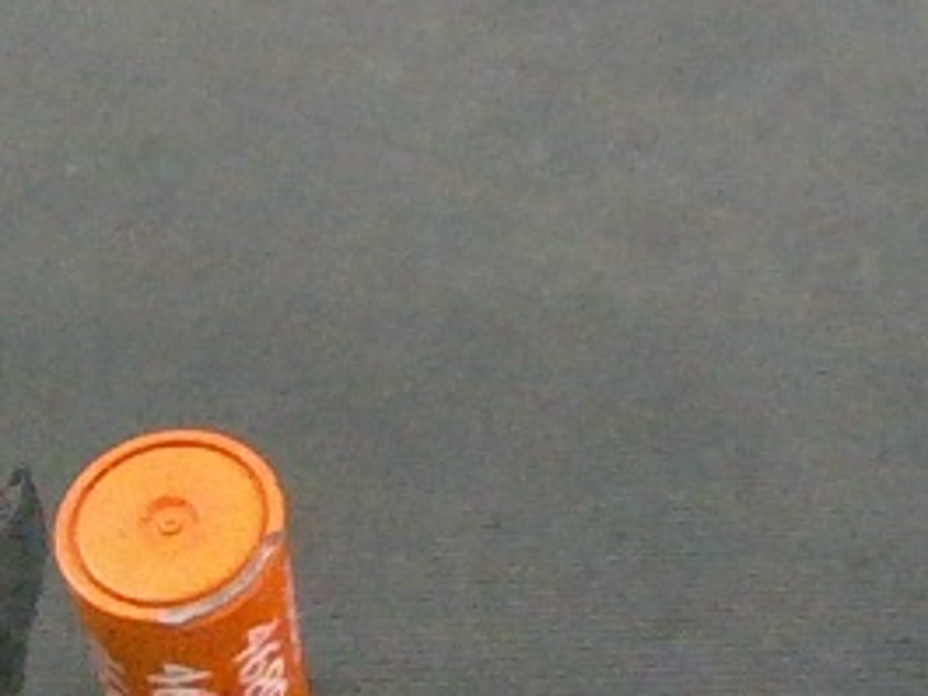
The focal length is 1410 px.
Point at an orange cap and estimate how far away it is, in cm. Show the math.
Pixel: (173, 526)
Opposite edges: (95, 651), (287, 587)
Size in pixels = sqrt((287 - 95)**2 + (651 - 587)**2) = 202 px
Real size ~ 3.8 cm
Depth = focal length * real size / size in pixels = 1410 * 3.8 / 202 = 26.5 cm
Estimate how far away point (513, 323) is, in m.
0.435
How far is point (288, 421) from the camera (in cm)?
40.2
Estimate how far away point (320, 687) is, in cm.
33.7
